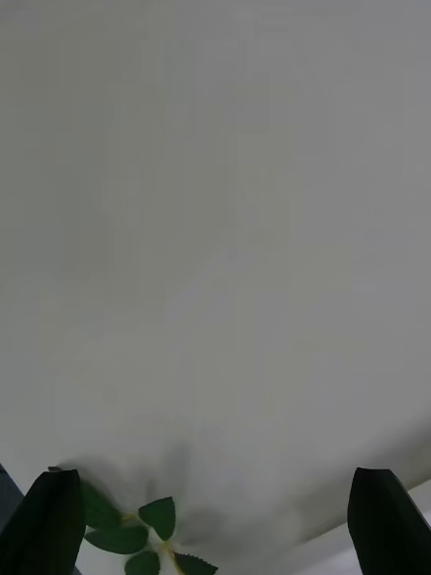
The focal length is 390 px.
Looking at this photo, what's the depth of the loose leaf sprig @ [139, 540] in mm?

approx. 317 millimeters

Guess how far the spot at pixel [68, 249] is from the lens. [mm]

approx. 298 millimeters

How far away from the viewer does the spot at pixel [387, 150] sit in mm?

approx. 261 millimeters

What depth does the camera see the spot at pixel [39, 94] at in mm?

approx. 286 millimeters

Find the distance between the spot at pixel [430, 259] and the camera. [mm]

approx. 266 millimeters

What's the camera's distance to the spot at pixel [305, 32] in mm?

approx. 259 millimeters

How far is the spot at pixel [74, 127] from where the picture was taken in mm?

approx. 286 millimeters

